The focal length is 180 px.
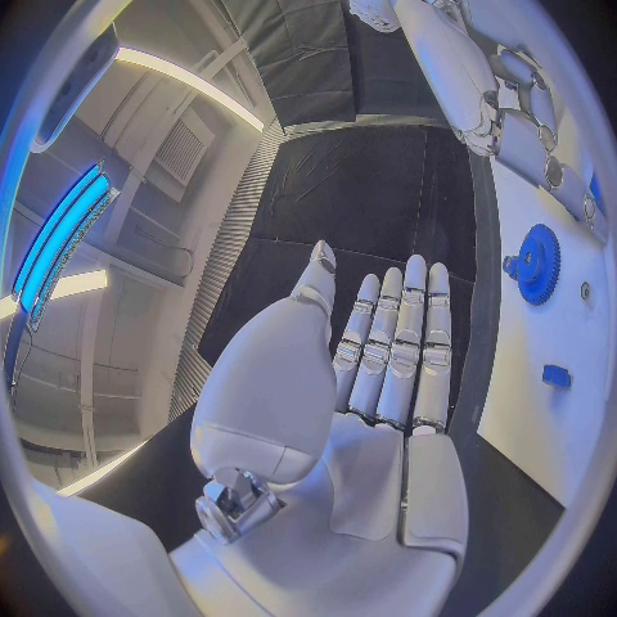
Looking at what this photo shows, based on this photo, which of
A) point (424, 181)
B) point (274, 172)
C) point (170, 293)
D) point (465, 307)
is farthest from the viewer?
point (170, 293)

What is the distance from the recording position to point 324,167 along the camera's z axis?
94.8 centimetres

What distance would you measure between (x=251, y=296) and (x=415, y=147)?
1186mm

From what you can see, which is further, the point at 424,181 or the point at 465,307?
the point at 424,181

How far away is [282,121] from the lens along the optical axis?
1061 mm

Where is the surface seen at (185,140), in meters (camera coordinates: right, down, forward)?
(-1.368, -1.497, 1.257)

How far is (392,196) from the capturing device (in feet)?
2.372

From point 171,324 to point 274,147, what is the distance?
163.8 centimetres

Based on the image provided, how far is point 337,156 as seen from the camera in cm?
92.3

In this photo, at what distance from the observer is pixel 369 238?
75.3 cm

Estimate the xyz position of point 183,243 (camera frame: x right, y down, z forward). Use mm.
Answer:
(-1308, -558, 1452)

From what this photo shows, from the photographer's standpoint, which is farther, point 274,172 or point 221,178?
point 221,178

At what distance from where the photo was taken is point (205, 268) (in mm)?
1365

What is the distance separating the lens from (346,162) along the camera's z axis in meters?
0.883

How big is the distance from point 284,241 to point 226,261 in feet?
1.792

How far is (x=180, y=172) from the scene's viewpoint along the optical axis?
4.401 feet

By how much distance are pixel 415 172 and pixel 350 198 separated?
1.203ft

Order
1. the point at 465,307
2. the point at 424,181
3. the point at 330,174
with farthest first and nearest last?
the point at 330,174
the point at 424,181
the point at 465,307

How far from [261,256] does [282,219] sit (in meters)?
0.229

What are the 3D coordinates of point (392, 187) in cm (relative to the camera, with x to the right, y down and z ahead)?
(40.8, -49.9, 72.9)

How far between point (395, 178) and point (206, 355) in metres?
1.442

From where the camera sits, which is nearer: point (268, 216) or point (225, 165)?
point (268, 216)

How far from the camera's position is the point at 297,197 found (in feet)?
3.285
